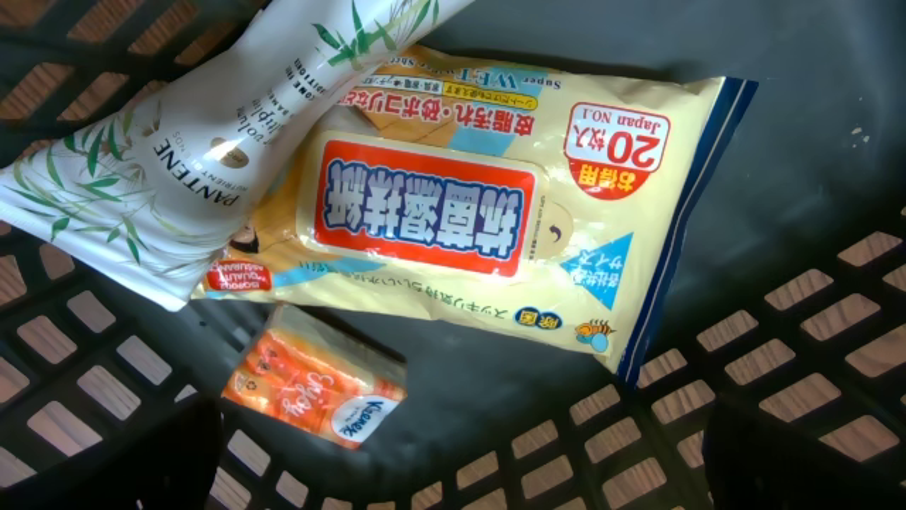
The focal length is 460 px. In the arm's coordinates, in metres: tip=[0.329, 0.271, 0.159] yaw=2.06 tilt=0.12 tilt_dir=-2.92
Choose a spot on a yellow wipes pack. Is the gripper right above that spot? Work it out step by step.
Yellow wipes pack: at (467, 213)
Where the gripper would land: (445, 263)
Error right in the image: about 0.009 m
Error up in the image: about 0.020 m
Image right, in the arm's axes = (cos(yaw), sin(yaw)) = (cos(2.06), sin(2.06)) = (-0.470, 0.883)
Image up, in the arm's axes = (-sin(yaw), cos(yaw)) = (-0.883, -0.470)
Move = error right * image right + error up * image up = 0.009 * (-0.470, 0.883) + 0.020 * (-0.883, -0.470) = (-0.022, -0.001) m
Goal = tip + move = (0.329, 0.271) + (-0.022, -0.001) = (0.307, 0.270) m
Length of the move = sqrt((-0.022)^2 + (-0.001)^2) = 0.022 m
Lined up (within 0.02 m)? 0.022 >= 0.02, so no
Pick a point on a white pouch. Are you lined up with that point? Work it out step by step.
White pouch: at (213, 128)
Where the gripper would land: (445, 263)
Error right in the image: about -0.071 m
Error up in the image: about 0.054 m
Image right, in the arm's axes = (cos(yaw), sin(yaw)) = (cos(2.06), sin(2.06)) = (-0.470, 0.883)
Image up, in the arm's axes = (-sin(yaw), cos(yaw)) = (-0.883, -0.470)
Move = error right * image right + error up * image up = -0.071 * (-0.470, 0.883) + 0.054 * (-0.883, -0.470) = (-0.014, -0.088) m
Goal = tip + move = (0.329, 0.271) + (-0.014, -0.088) = (0.315, 0.183) m
Length of the move = sqrt((-0.014)^2 + (-0.088)^2) = 0.089 m
Lined up (within 0.02 m)? 0.089 >= 0.02, so no
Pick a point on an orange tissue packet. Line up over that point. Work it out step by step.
Orange tissue packet: at (314, 381)
Where the gripper would land: (445, 263)
Error right in the image: about -0.061 m
Error up in the image: about -0.063 m
Image right, in the arm's axes = (cos(yaw), sin(yaw)) = (cos(2.06), sin(2.06)) = (-0.470, 0.883)
Image up, in the arm's axes = (-sin(yaw), cos(yaw)) = (-0.883, -0.470)
Move = error right * image right + error up * image up = -0.061 * (-0.470, 0.883) + (-0.063) * (-0.883, -0.470) = (0.084, -0.024) m
Goal = tip + move = (0.329, 0.271) + (0.084, -0.024) = (0.413, 0.247) m
Length of the move = sqrt(0.084^2 + (-0.024)^2) = 0.087 m
Lined up already (within 0.02 m)? 0.087 >= 0.02, so no
